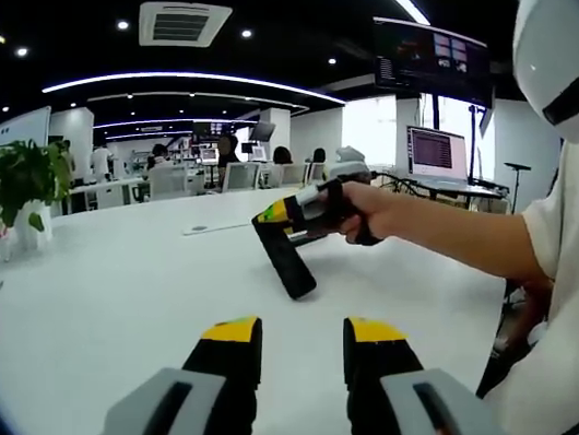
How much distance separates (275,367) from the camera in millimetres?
166

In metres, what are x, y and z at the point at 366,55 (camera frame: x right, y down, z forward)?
(1.259, -2.731, 2.995)

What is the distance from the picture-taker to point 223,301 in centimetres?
26.3

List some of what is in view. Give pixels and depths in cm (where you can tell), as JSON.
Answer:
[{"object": "white counter", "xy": [96, 303]}, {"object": "slim black rectangular remote", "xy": [286, 260], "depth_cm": 30.3}]

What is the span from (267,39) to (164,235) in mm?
3466

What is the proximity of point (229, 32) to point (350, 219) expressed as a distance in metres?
3.427

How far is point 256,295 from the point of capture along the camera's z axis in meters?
0.279

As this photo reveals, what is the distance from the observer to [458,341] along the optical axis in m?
0.164

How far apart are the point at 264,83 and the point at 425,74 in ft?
13.060

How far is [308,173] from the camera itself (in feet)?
9.804

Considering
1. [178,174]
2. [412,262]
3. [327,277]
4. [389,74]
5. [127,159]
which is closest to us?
[327,277]

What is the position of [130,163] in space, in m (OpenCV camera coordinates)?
(-4.178, -1.412, 4.853)

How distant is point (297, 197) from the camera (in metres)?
0.324

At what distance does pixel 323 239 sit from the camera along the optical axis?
19.11 inches

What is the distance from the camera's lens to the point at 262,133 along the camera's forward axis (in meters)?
3.648

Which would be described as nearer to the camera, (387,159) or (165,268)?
(165,268)

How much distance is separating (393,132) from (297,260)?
5.031 meters

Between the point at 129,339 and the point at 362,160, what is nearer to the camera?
the point at 129,339
